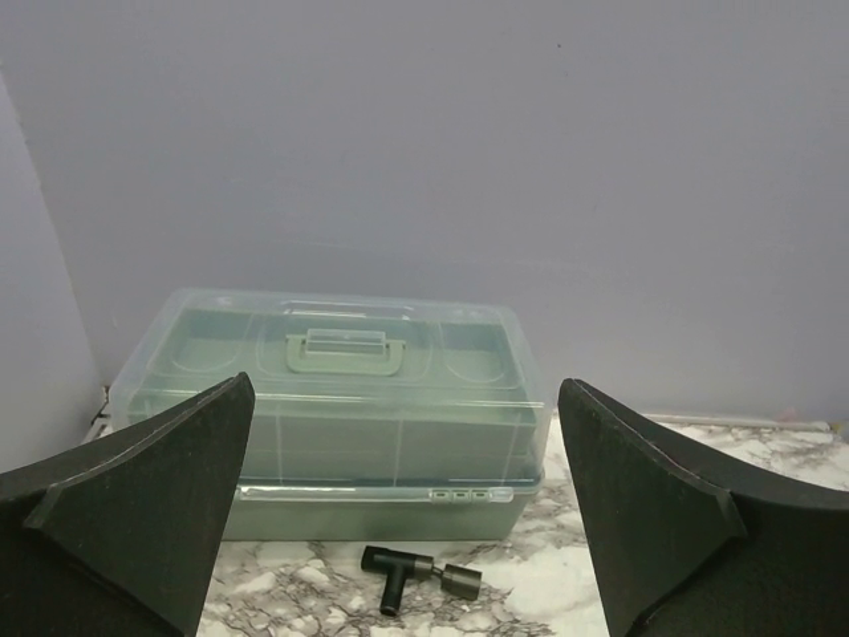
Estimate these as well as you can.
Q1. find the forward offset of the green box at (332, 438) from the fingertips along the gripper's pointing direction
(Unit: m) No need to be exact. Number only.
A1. 0.15

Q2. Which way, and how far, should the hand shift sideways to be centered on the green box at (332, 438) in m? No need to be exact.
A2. 0.08 to the left

